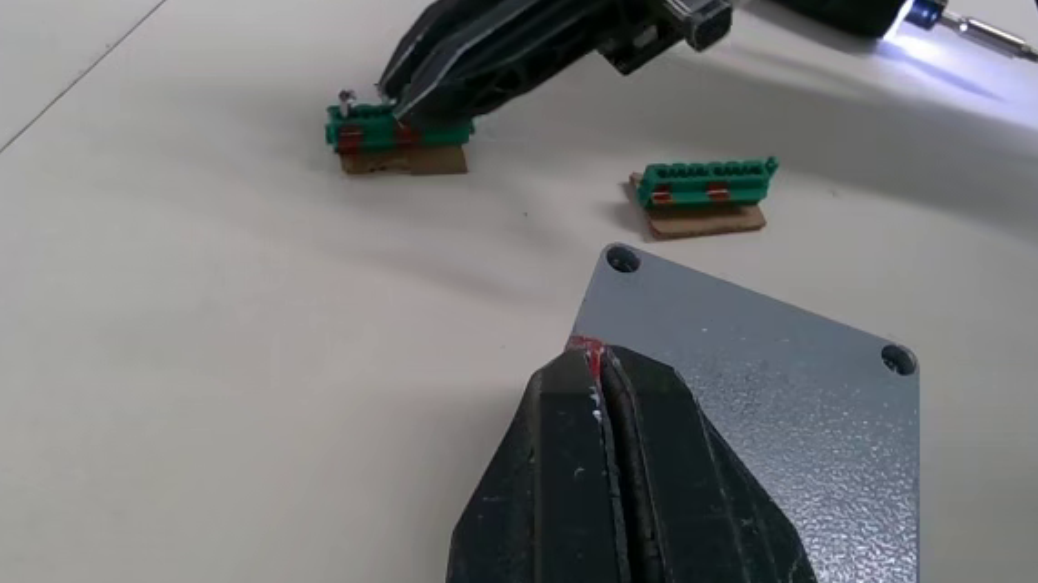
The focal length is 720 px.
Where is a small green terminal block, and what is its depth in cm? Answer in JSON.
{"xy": [711, 184], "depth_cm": 24.0}
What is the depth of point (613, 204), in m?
0.251
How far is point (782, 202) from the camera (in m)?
0.268
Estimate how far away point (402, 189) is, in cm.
23.9
